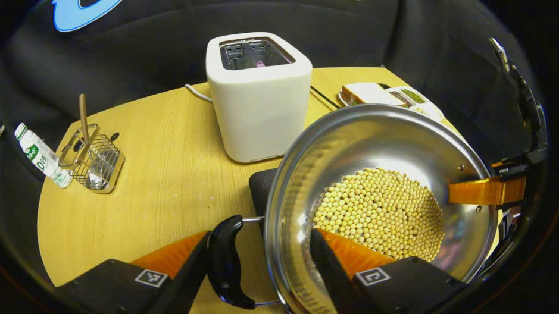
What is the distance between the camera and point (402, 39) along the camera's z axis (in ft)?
2.011

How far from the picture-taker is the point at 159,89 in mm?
490

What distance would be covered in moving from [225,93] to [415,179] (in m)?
0.268

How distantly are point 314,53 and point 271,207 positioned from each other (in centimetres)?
67.3

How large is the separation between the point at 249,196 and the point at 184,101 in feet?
1.062

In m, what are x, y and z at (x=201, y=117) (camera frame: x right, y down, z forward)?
(-0.165, -0.095, 0.371)

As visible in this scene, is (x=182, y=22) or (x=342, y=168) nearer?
(x=342, y=168)

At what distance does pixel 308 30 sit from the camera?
0.499 meters

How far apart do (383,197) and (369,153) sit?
0.211 ft

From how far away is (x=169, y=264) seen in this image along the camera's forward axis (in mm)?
79

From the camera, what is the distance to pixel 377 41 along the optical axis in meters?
0.616

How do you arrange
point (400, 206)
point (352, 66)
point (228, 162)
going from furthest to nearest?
point (352, 66) > point (228, 162) > point (400, 206)

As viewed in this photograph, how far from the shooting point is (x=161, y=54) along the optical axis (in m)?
0.398

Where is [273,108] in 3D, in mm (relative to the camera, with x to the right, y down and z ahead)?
(-6, -64, 215)

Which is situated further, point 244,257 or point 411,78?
point 411,78

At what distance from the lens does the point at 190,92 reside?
43.3cm

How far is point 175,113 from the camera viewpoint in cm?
38.0

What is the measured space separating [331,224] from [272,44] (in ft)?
0.956

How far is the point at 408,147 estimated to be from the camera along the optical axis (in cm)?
20.9

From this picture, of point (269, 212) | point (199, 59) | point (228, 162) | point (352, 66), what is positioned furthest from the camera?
point (352, 66)

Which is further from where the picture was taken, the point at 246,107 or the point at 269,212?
the point at 246,107

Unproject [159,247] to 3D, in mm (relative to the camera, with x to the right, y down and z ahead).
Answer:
(-165, 149, 201)

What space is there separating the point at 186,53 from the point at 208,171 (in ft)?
1.409
